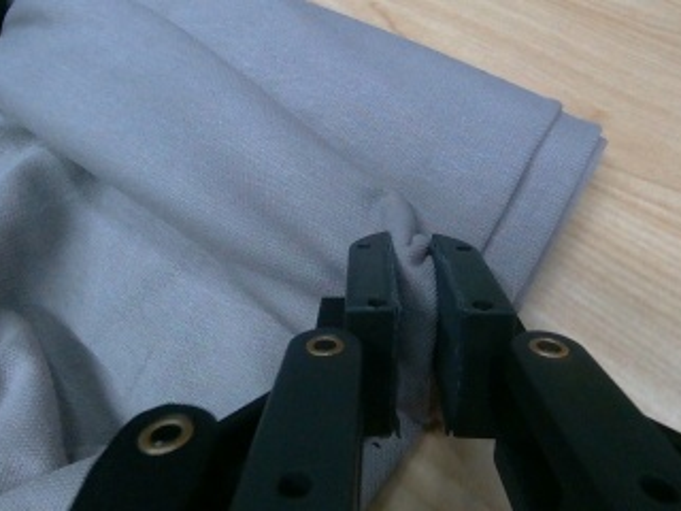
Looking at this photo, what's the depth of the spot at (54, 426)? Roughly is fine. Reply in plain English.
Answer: 92mm or so.
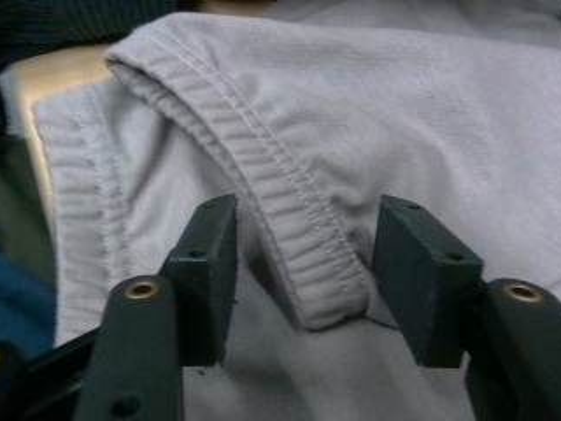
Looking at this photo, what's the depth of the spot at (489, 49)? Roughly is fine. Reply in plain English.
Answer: 149mm or so.
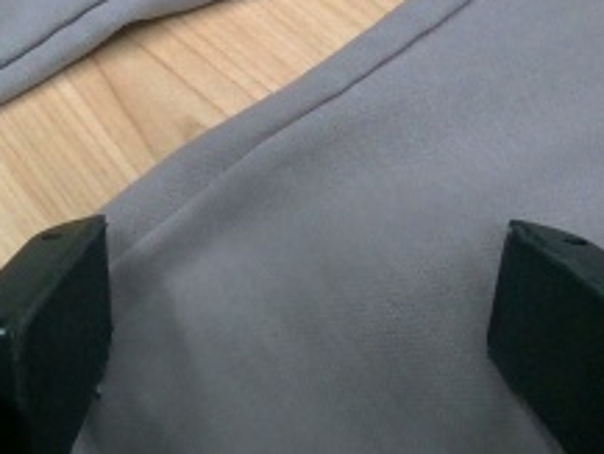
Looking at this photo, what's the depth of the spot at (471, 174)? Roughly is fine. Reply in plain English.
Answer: 117mm or so.
